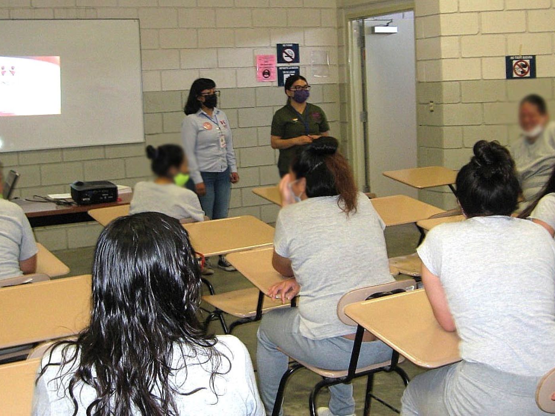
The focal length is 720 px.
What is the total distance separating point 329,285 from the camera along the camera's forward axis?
2.50m

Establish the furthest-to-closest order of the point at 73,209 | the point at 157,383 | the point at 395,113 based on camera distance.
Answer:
the point at 395,113
the point at 73,209
the point at 157,383

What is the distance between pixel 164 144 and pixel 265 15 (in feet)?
19.8

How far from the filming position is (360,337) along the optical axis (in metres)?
2.32

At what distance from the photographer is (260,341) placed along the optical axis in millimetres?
2805

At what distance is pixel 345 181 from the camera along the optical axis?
2.56m

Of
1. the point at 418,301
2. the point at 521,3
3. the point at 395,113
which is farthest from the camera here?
the point at 395,113

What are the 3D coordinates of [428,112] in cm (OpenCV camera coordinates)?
(131, -83, 628)

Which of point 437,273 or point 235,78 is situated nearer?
point 437,273

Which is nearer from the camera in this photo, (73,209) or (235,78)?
(73,209)

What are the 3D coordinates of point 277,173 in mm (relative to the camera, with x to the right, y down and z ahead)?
(2, -292, 6070)

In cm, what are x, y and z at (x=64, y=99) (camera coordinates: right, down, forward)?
(-182, -93, 616)

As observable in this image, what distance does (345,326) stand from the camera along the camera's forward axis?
8.04 feet

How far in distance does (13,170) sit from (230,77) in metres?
2.14

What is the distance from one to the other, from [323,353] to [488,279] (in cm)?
77

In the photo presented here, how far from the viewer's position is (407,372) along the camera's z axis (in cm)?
341

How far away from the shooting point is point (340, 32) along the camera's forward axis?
7.24 m

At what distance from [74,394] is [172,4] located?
5.64 meters

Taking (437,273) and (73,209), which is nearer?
(437,273)

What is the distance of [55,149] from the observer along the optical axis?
20.3 feet

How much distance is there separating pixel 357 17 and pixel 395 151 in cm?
140

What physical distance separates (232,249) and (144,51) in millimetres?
3626

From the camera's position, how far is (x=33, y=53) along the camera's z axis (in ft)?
19.6
